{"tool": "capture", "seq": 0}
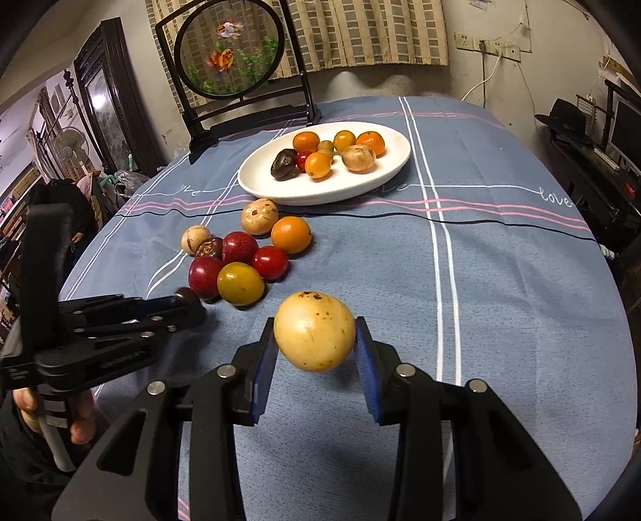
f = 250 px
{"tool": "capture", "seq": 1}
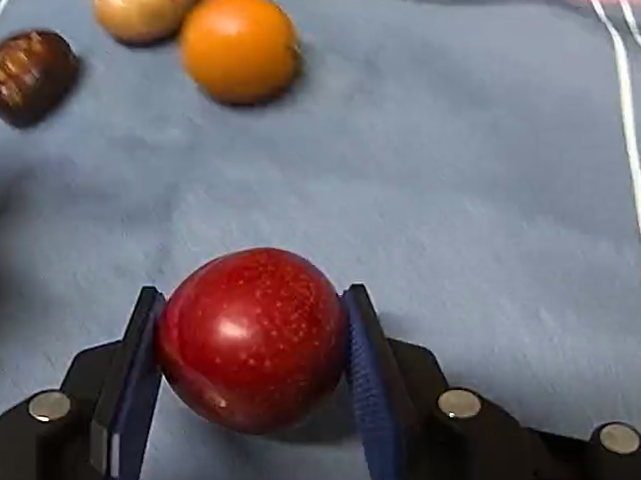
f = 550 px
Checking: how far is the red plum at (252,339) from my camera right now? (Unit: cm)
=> 9.3 centimeters
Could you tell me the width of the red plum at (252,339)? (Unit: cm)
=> 3.6 centimeters
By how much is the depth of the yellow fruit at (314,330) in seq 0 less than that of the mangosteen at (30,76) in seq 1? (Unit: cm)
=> 10.3 centimeters
